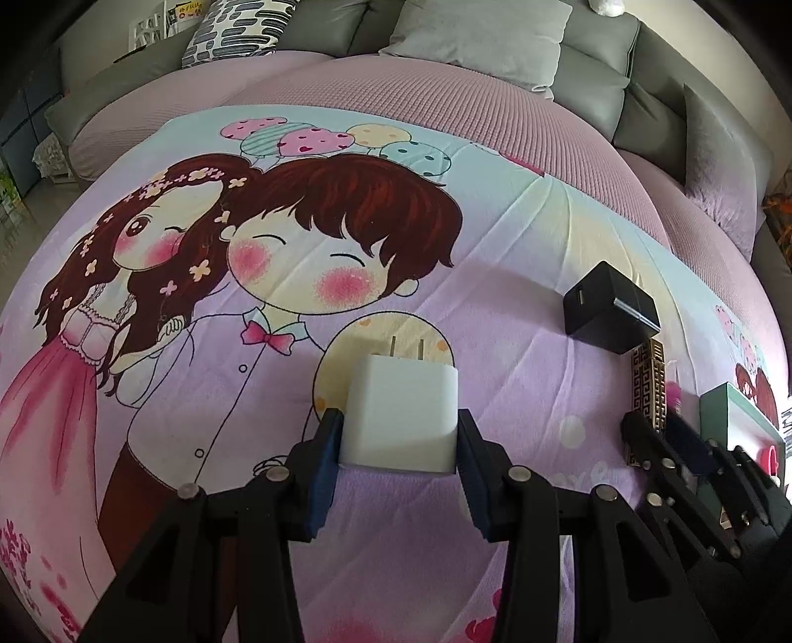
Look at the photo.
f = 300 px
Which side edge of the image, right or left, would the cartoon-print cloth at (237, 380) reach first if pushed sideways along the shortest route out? left
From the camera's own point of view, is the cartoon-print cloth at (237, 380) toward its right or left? left
